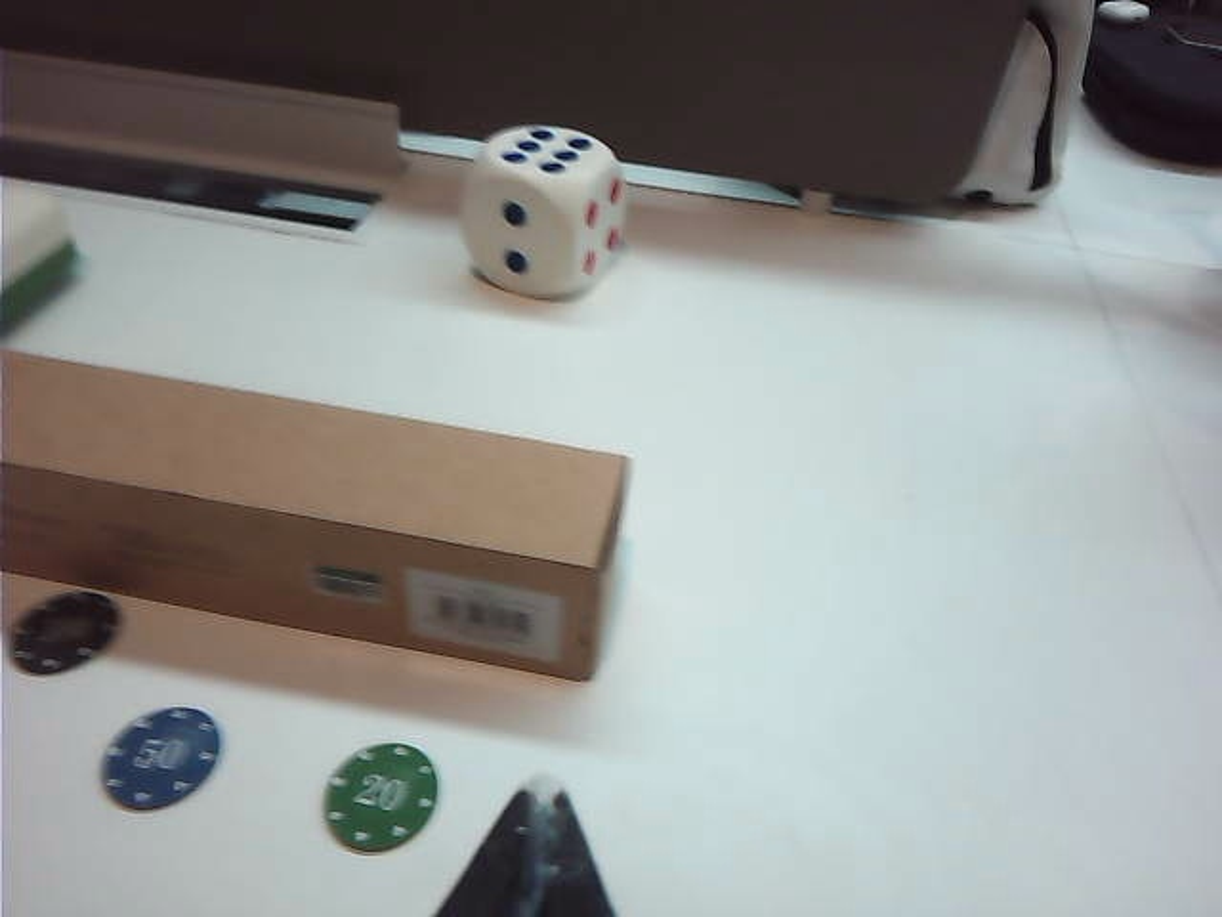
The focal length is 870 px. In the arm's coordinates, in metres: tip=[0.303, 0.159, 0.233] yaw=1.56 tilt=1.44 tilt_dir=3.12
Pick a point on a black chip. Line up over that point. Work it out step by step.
Black chip: at (63, 631)
Going straight down, the gripper lands: below the image
Error right in the image ≈ -0.206 m
Error up in the image ≈ 0.169 m
Image right, in the arm's axes = (cos(yaw), sin(yaw)) = (cos(1.56), sin(1.56)) = (0.011, 1.000)
Image up, in the arm's axes = (-sin(yaw), cos(yaw)) = (-1.000, 0.011)
Move = error right × image right + error up × image up = -0.206 × (0.011, 1.000) + 0.169 × (-1.000, 0.011) = (-0.171, -0.204) m
New position = tip + move = (0.303, 0.159) + (-0.171, -0.204) = (0.132, -0.045) m
Distance to move = √((-0.171)² + (-0.204)²) = 0.266 m
Lined up before the move (within 0.02 m)? 0.266 ≥ 0.02, so no
